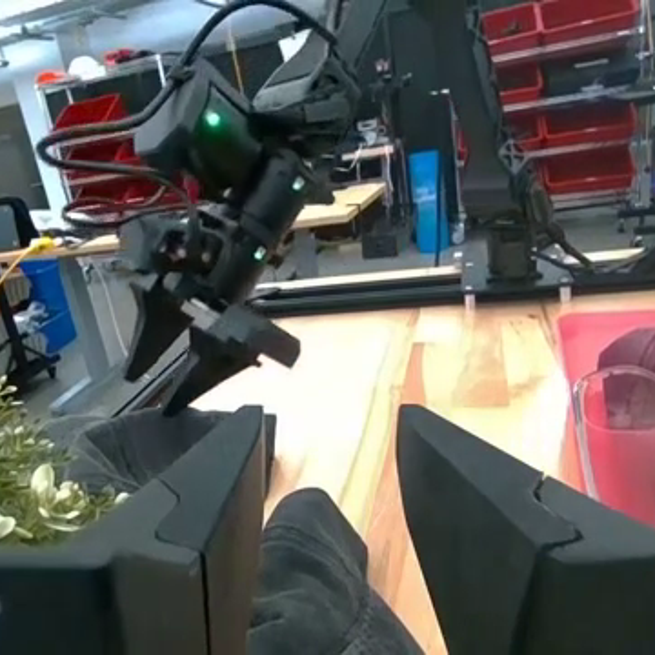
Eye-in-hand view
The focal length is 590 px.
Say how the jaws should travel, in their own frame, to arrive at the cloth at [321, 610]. Right: 0.009 metres, then down: 0.158 metres, then forward: 0.115 metres.
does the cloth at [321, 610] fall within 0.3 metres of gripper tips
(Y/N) Y.
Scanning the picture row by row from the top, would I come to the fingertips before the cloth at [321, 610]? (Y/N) Y.
